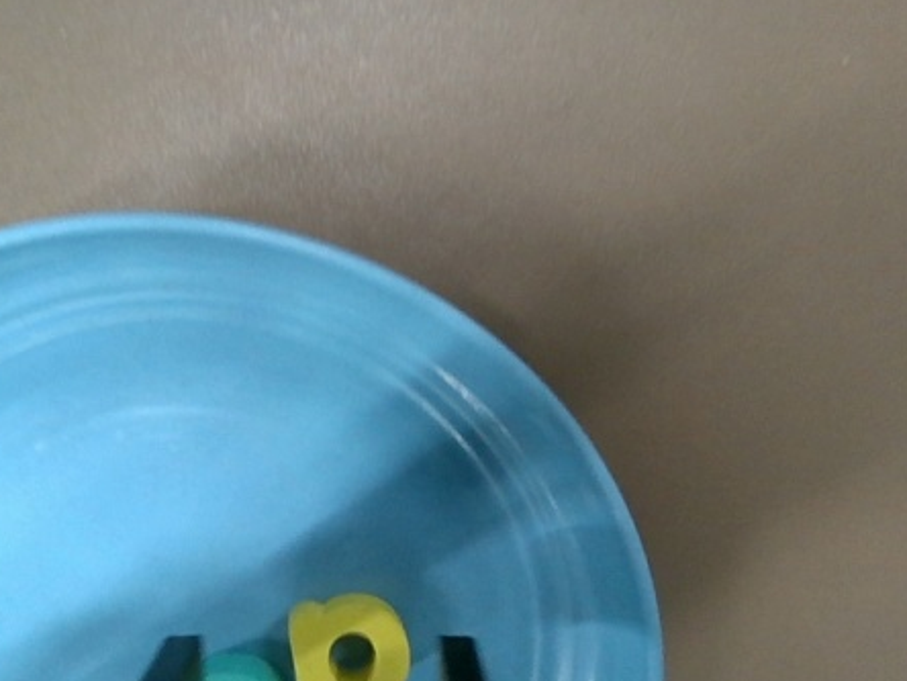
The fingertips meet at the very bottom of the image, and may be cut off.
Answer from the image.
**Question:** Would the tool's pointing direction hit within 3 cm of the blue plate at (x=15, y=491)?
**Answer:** no

